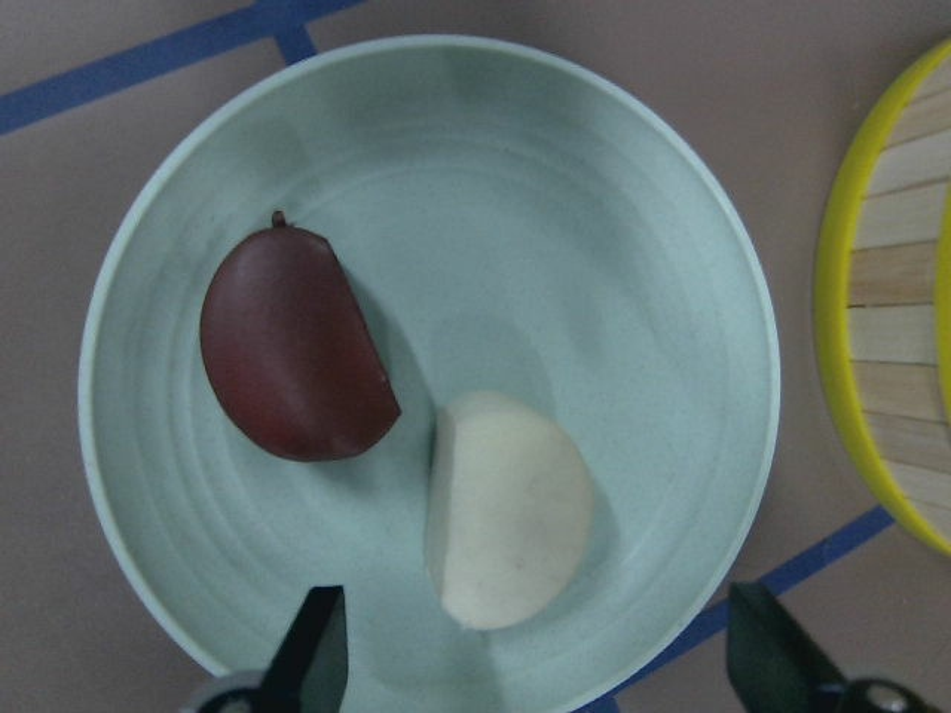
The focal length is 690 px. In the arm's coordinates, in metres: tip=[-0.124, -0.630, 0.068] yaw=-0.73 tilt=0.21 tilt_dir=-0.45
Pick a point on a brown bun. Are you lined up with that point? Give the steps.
Brown bun: pixel (290, 357)
Going straight down, the gripper lands at: (508, 570)
Offset right in the image ≈ -0.055 m
Offset up in the image ≈ 0.058 m
Image right, in the arm's axes = (cos(yaw), sin(yaw)) = (cos(-0.73), sin(-0.73)) = (0.745, -0.667)
Image up, in the arm's axes = (-sin(yaw), cos(yaw)) = (0.667, 0.745)
Move = offset right * image right + offset up * image up = -0.055 * (0.745, -0.667) + 0.058 * (0.667, 0.745) = (-0.002, 0.080) m
Goal = tip + move = (-0.124, -0.630) + (-0.002, 0.080) = (-0.126, -0.550) m
Length of the move = sqrt((-0.002)^2 + 0.080^2) = 0.080 m
Lined up (within 0.02 m)? 0.080 >= 0.02, so no
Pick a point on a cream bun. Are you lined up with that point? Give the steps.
Cream bun: pixel (507, 513)
Going straight down, the gripper lands at: (508, 570)
Offset right in the image ≈ 0.000 m
Offset up in the image ≈ 0.016 m
Image right, in the arm's axes = (cos(yaw), sin(yaw)) = (cos(-0.73), sin(-0.73)) = (0.745, -0.667)
Image up, in the arm's axes = (-sin(yaw), cos(yaw)) = (0.667, 0.745)
Move = offset right * image right + offset up * image up = 0.000 * (0.745, -0.667) + 0.016 * (0.667, 0.745) = (0.011, 0.012) m
Goal = tip + move = (-0.124, -0.630) + (0.011, 0.012) = (-0.113, -0.618) m
Length of the move = sqrt(0.011^2 + 0.012^2) = 0.016 m
Lined up (within 0.02 m)? 0.016 < 0.02, so yes
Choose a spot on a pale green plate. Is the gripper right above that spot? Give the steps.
Pale green plate: pixel (595, 225)
Going straight down, the gripper lands at: (508, 570)
Offset right in the image ≈ 0.037 m
Offset up in the image ≈ 0.098 m
Image right, in the arm's axes = (cos(yaw), sin(yaw)) = (cos(-0.73), sin(-0.73)) = (0.745, -0.667)
Image up, in the arm's axes = (-sin(yaw), cos(yaw)) = (0.667, 0.745)
Move = offset right * image right + offset up * image up = 0.037 * (0.745, -0.667) + 0.098 * (0.667, 0.745) = (0.093, 0.048) m
Goal = tip + move = (-0.124, -0.630) + (0.093, 0.048) = (-0.031, -0.582) m
Length of the move = sqrt(0.093^2 + 0.048^2) = 0.105 m
Lined up (within 0.02 m)? 0.105 >= 0.02, so no
